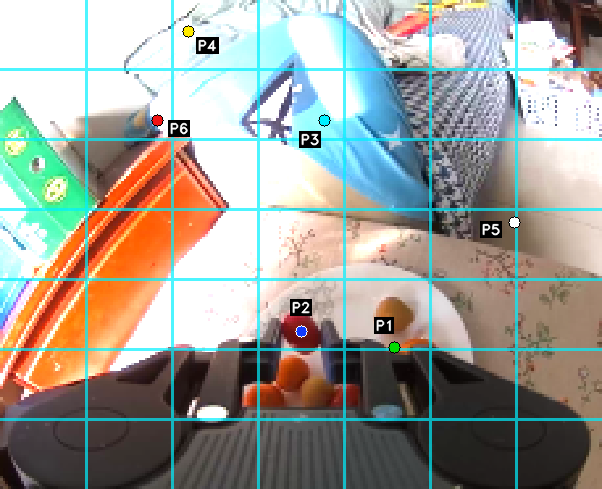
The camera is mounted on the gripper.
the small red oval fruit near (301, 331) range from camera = 13.1 cm.
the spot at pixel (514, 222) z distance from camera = 60.3 cm.
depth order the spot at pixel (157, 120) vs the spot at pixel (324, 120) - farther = The spot at pixel (157, 120).
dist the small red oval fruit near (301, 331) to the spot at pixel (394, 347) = 11.5 cm.
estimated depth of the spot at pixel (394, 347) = 21.1 cm.
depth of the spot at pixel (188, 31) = 53.7 cm.
